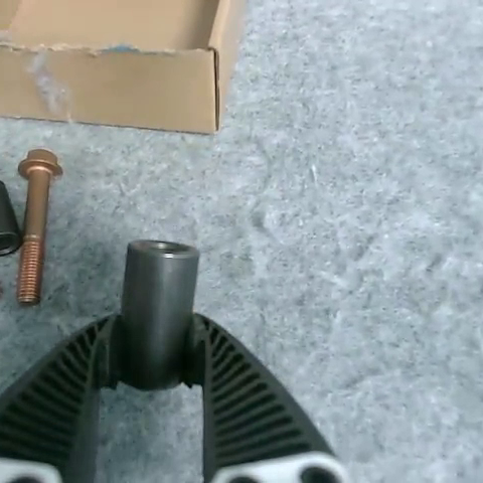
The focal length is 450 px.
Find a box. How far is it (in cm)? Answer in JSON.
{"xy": [64, 86], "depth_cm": 21.2}
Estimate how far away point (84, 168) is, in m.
0.230
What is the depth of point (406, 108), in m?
0.228
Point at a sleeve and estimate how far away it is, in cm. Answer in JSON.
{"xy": [159, 302], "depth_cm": 11.8}
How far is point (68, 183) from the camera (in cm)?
22.6
